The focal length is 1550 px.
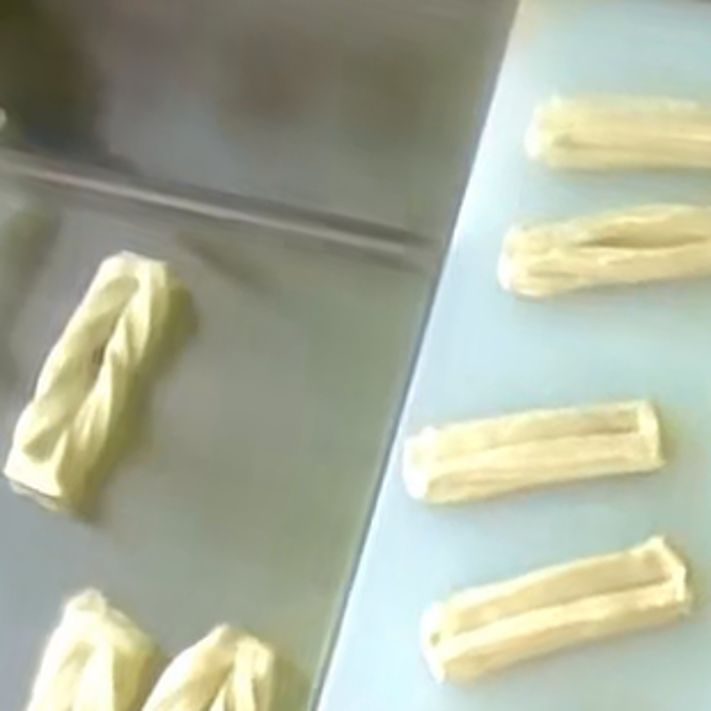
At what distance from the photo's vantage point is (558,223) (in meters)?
0.69

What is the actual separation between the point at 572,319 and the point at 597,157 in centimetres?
8.4

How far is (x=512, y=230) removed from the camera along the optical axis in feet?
2.31

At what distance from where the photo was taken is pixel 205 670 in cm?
58.7

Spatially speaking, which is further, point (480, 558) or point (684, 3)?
point (684, 3)

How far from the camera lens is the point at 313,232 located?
72.7cm

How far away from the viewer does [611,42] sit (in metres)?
0.77

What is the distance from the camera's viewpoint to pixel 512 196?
716mm

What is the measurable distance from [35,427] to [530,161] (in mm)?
257

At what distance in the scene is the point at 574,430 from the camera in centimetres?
63.1

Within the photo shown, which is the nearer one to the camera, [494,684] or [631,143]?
[494,684]

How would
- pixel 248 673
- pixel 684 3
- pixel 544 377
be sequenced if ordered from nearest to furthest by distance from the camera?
pixel 248 673, pixel 544 377, pixel 684 3

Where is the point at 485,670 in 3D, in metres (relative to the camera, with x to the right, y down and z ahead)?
(0.052, 0.127, 0.616)

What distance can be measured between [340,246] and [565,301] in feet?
0.37

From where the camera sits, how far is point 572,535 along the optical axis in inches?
24.84

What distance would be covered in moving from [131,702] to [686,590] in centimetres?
22.0

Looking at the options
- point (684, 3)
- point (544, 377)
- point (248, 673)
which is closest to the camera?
point (248, 673)

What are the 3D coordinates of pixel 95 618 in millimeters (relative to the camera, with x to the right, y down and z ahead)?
(-102, 103, 601)

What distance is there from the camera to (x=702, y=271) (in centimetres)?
68.9

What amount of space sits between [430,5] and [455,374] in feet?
0.85

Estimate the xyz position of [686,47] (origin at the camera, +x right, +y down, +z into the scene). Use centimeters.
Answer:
(16.2, -15.0, 77.5)

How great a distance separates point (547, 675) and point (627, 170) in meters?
0.24
